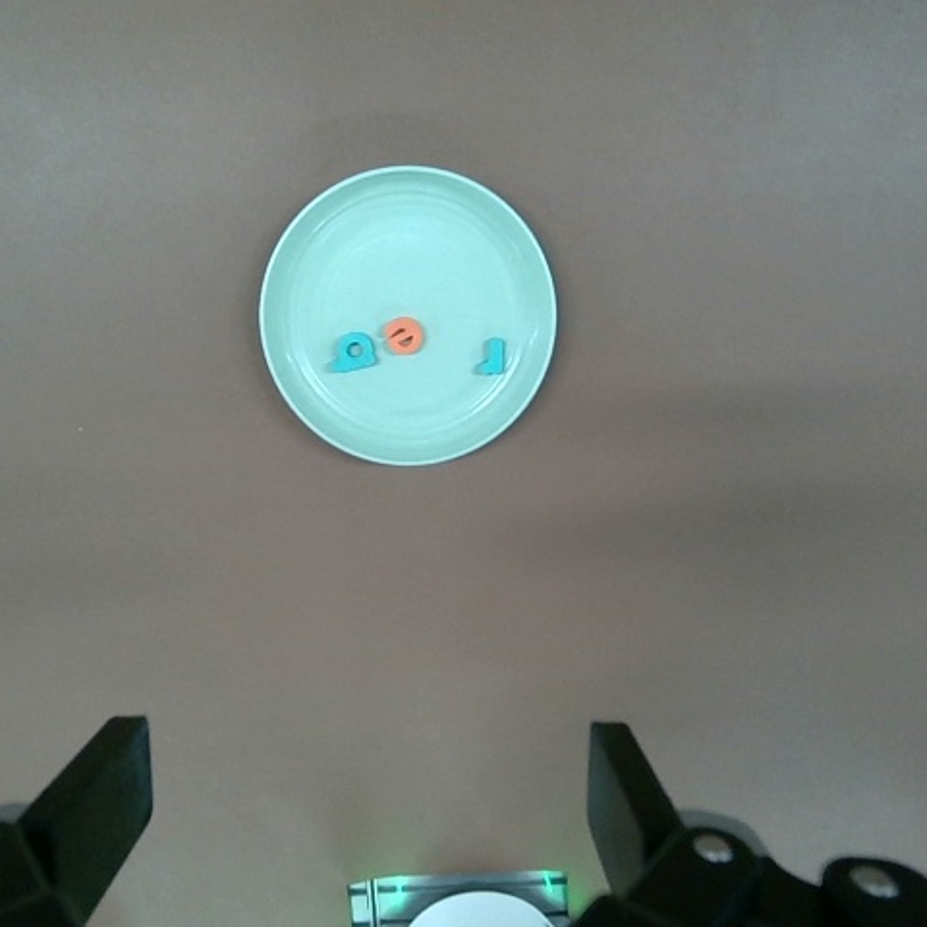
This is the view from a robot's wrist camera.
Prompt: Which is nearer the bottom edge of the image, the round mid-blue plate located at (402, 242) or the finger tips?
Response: the finger tips

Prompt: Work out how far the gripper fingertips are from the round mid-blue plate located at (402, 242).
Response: 40 centimeters

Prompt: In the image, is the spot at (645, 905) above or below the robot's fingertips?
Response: below

